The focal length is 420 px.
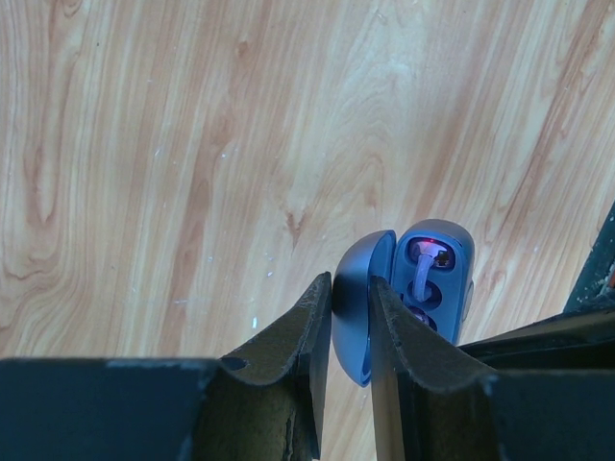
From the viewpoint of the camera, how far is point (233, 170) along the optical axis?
26.9cm

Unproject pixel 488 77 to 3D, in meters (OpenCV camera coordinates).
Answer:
(0.112, -0.095, 0.245)

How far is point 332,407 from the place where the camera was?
31.1 cm

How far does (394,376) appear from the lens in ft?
0.209

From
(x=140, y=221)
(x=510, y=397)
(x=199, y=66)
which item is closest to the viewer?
(x=510, y=397)

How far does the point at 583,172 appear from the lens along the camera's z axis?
25.6cm

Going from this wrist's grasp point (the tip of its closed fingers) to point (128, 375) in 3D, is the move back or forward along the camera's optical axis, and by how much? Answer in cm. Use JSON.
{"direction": "back", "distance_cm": 11.3}

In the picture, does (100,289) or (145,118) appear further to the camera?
(100,289)

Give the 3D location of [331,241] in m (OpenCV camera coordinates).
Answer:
(0.016, 0.007, 0.278)

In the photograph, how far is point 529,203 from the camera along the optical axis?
26.4 centimetres

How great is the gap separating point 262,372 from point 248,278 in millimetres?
221

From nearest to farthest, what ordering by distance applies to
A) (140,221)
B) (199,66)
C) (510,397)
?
(510,397)
(199,66)
(140,221)

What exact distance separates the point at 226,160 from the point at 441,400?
0.242 meters

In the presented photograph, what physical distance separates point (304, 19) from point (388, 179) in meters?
0.107

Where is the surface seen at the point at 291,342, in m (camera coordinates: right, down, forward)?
(-0.003, 0.023, 0.086)

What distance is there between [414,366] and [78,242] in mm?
273

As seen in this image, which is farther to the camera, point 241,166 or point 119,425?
point 241,166

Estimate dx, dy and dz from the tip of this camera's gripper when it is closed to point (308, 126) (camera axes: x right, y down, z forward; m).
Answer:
(-0.014, -0.083, 0.111)

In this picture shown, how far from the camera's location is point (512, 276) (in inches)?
10.92

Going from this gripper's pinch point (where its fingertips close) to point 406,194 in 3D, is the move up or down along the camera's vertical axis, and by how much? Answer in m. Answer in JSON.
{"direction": "up", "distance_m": 0.042}

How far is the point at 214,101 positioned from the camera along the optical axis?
25.9 centimetres

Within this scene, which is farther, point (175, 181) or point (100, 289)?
point (100, 289)

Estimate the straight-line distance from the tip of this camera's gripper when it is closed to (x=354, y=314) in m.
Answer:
0.014

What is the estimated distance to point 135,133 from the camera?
0.266 metres

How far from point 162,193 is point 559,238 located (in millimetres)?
266

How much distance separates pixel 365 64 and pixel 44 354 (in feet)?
0.963

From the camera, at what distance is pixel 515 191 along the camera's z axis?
10.33 inches
